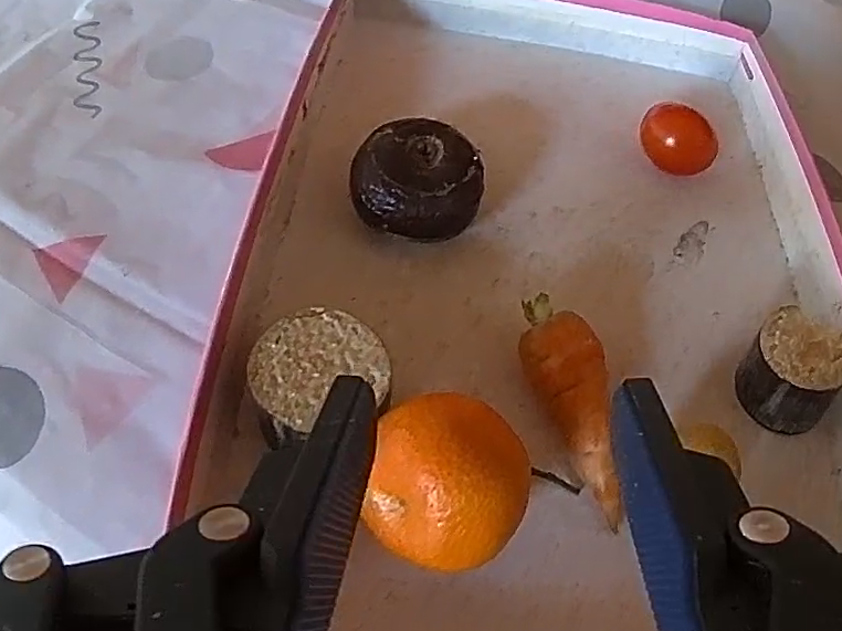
1. To line the orange seen at (449, 485) up horizontally with the tomato seen at (675, 136) in the image, which way should it slide, right or left?
right
2. Would cropping away the left half of the photo leave the tomato seen at (675, 136) in it?
yes
3. If the hand sits mid-frame, which side of it, right or left, has more room to spare because of the carrot seen at (559, 350)?
left
4. In pixel coordinates where y counts downward from the top row, which of the dark fruit seen at (418, 170) or the orange seen at (449, 485) has the smaller y value?
the dark fruit
5. Suppose a laser rangefinder on the camera measures both. Which reflection returns later, the tomato seen at (675, 136) or the orange seen at (449, 485)?
the tomato
